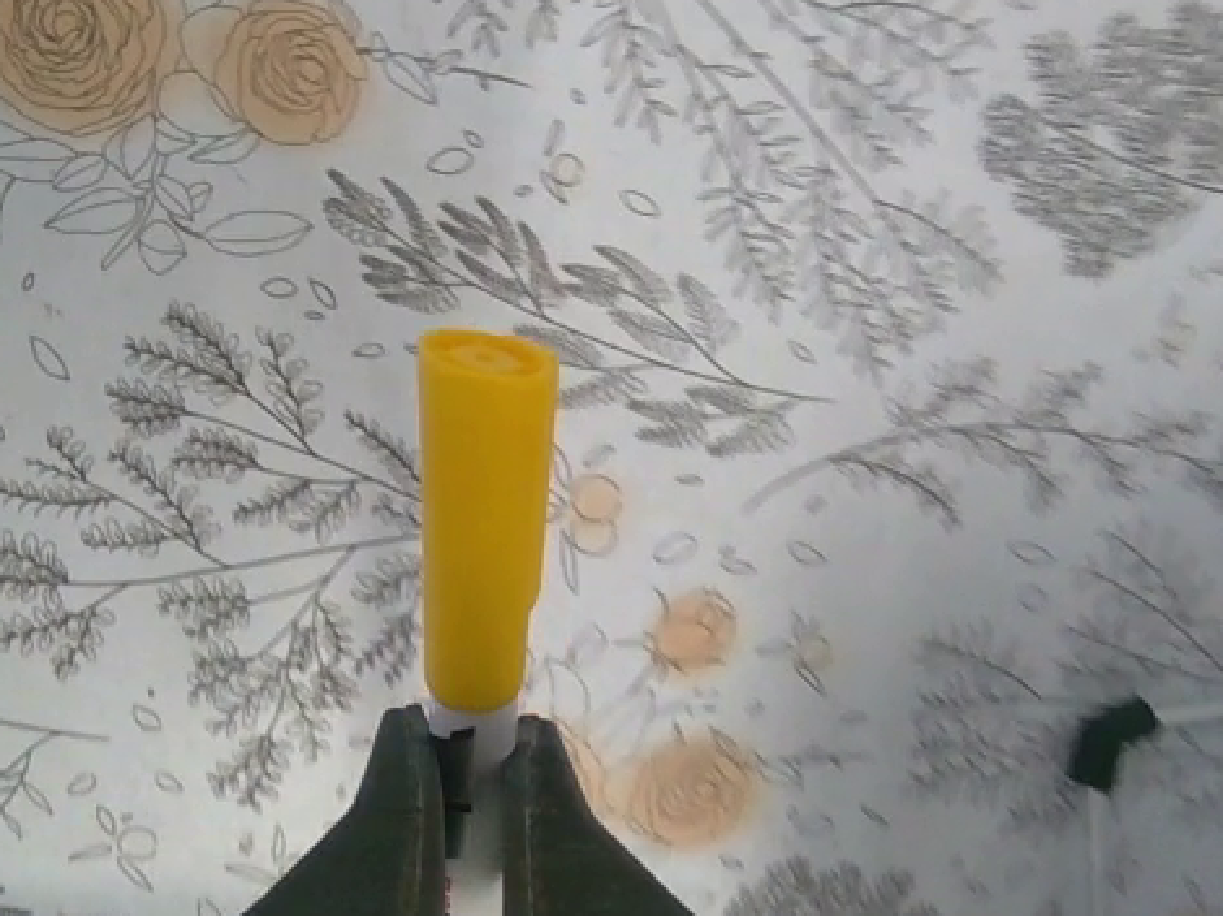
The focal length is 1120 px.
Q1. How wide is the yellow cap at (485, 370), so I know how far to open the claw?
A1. 12 millimeters

